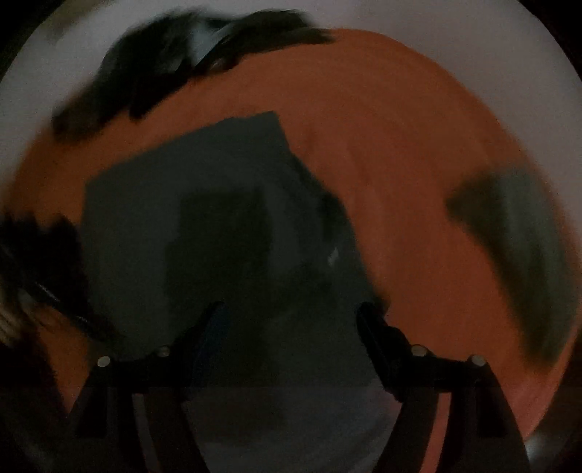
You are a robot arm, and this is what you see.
**Question:** Give me the depth of the orange blanket seen at (400,145). In mm, please. Number only.
**Answer:** 271

**Question:** Can you tell how far the point at (245,99) is from the camera, in mm? Number only.
**Answer:** 305

**Question:** Checking: how far is the point at (277,260) from my camera right now, in mm? Number only.
**Answer:** 217

**Question:** How far is the point at (359,382) from the point at (409,348), in mm? Number only.
**Answer:** 134

**Question:** how far between the orange blanket seen at (400,145) and the point at (391,263)
In mm, please. Number only.
**Answer:** 182

